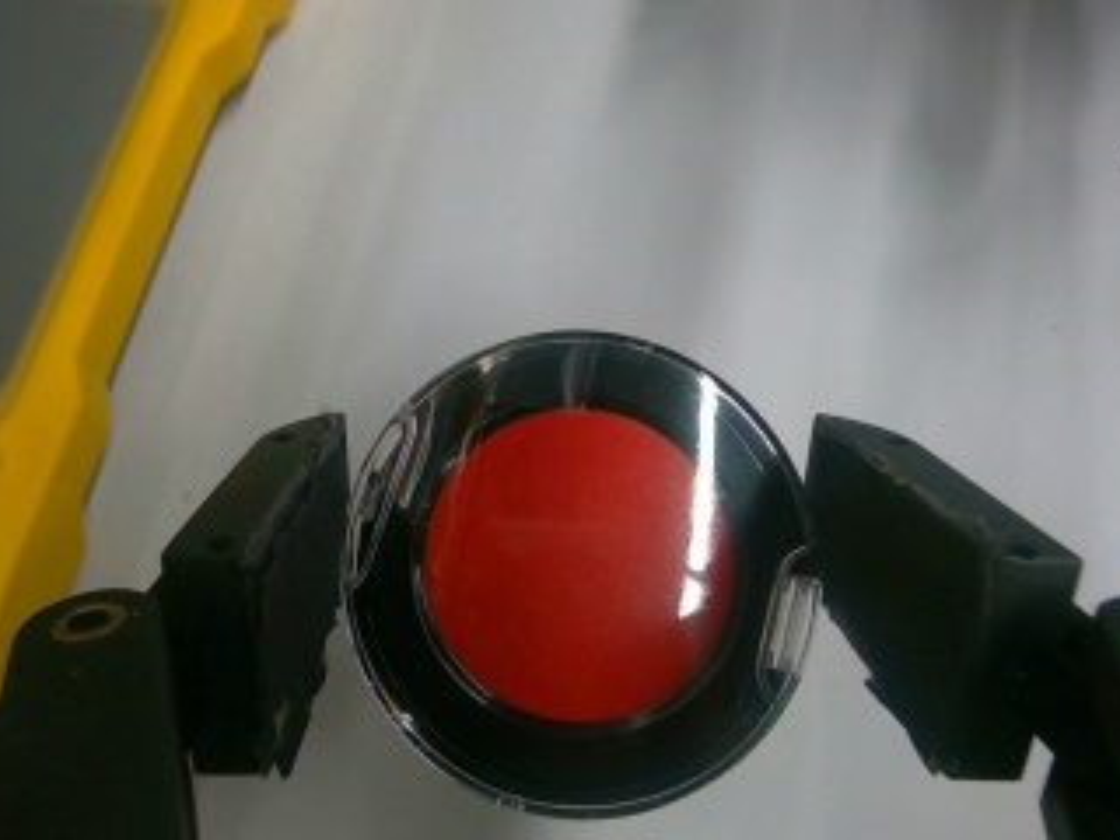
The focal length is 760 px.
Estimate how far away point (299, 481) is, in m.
0.078
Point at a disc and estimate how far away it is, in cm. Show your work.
Location: (575, 572)
Opposite edges: (469, 454), (689, 675)
Size in the image = √((689 - 469)² + (675 - 454)²) = 312 px
Actual size ≈ 3.4 cm
Distance from the camera = focal length · actual size / size in the image = 760 · 3.4 / 312 = 8.3 cm
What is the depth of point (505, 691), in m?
0.083
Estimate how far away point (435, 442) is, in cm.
8.8
